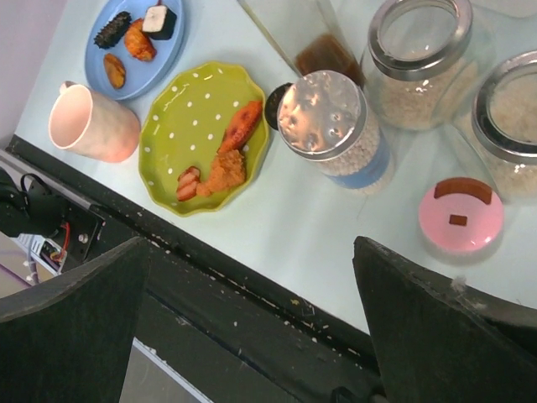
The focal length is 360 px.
- Cutting the photo along a vertical line between the silver-lidded jar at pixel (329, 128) and the cup, which half, right or left, would the cup end up in?
= left
- After exchanging the two side halves of this picture, would the left half contain the cup?
= no
- From the camera's view, which side of the gripper is the silver-lidded jar on, right or left?
= right
- Moving the cup and the silver-lidded jar only sideways so that one eclipses the other as seen from the camera, which gets eclipsed, the cup or the silver-lidded jar?
= the cup
